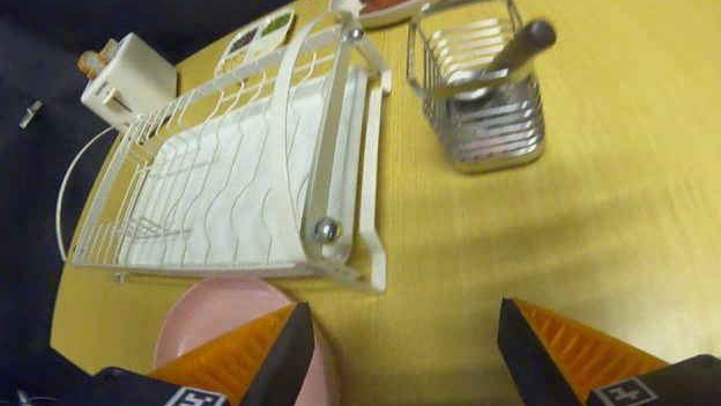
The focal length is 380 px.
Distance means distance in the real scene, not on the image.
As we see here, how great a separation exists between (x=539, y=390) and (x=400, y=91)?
12.91 inches

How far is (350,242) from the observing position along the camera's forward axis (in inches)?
11.26

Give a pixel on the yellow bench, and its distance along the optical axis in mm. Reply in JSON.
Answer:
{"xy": [640, 189], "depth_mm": 203}

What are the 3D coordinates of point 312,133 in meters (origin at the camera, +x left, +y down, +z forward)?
(0.051, -0.082, 0.388)

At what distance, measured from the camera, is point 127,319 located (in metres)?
0.420

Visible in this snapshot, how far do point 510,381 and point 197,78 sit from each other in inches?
29.33

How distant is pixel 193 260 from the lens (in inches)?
15.38

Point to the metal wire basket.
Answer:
(480, 93)

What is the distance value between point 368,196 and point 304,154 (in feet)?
0.368

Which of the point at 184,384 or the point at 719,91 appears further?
the point at 719,91

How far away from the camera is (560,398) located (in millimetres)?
77

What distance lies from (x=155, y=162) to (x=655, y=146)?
63.4cm

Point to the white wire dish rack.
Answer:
[235,179]

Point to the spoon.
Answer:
(512,53)

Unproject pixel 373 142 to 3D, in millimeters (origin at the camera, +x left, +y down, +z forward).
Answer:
(-11, -60, 325)

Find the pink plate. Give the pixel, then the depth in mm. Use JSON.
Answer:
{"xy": [225, 310], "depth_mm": 318}

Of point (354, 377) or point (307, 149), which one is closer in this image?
point (354, 377)

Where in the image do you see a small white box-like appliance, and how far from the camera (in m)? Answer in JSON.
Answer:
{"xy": [126, 80], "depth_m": 0.528}

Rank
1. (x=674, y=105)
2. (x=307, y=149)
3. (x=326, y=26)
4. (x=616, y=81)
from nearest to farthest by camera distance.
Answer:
(x=674, y=105) < (x=616, y=81) < (x=307, y=149) < (x=326, y=26)

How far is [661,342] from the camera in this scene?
0.513 ft

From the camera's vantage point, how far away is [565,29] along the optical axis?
296 millimetres

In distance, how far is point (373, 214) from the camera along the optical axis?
293mm

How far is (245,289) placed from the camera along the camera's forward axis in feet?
1.022
